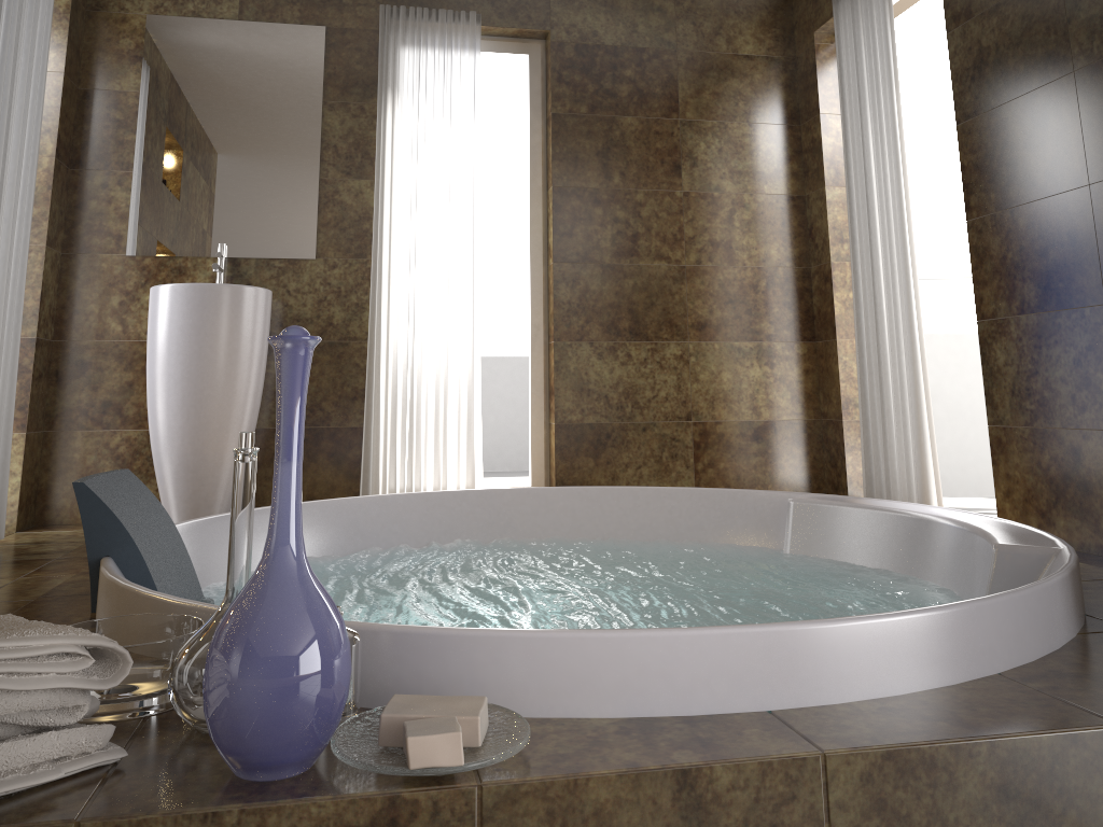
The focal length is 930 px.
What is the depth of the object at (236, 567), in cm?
102.7
